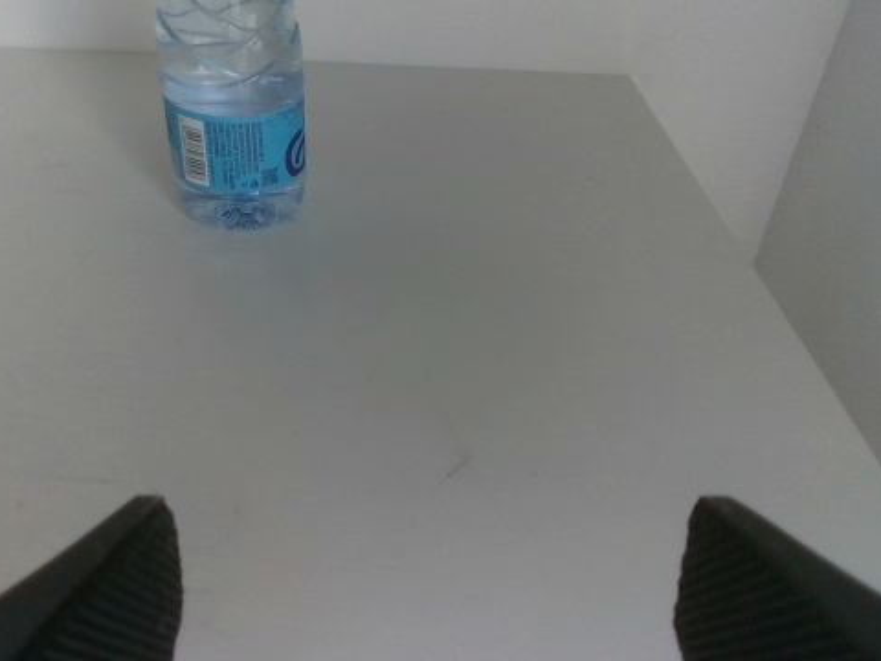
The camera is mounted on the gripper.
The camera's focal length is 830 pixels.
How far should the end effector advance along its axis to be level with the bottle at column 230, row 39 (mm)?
~285 mm.

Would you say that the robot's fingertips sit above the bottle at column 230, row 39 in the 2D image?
No.

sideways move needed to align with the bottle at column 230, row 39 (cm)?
Left 7.7 cm.

